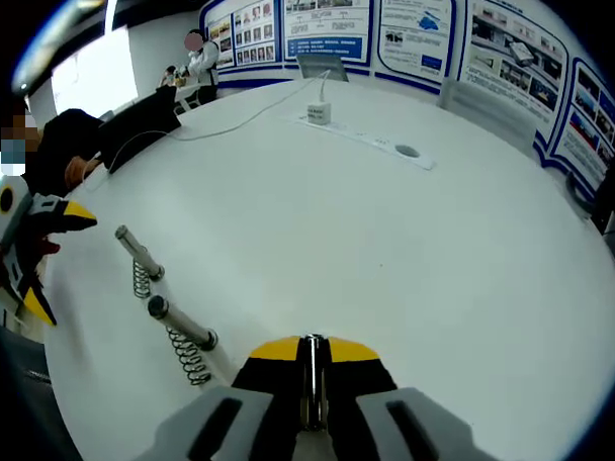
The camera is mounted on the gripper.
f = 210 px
From this vantage point, how far off is the surface at <214, 381>? -> Roughly 0.098 metres from the viewpoint.
Which object has the greater depth, the surface at <402, 294> or the surface at <212, 176>? -> That would be the surface at <212, 176>.
Please give distance of the surface at <450, 323> from the surface at <293, 156>. -> ~0.254 metres
Estimate, in the real 3D scene, the distance from the surface at <243, 194> to the surface at <488, 185>. -> About 0.351 metres.
How far is the surface at <212, 176> to the surface at <214, 381>? -> Just about 0.228 metres.
I need to know which of the surface at <243, 194> and the surface at <450, 323> is farther from the camera. -> The surface at <243, 194> is deeper.
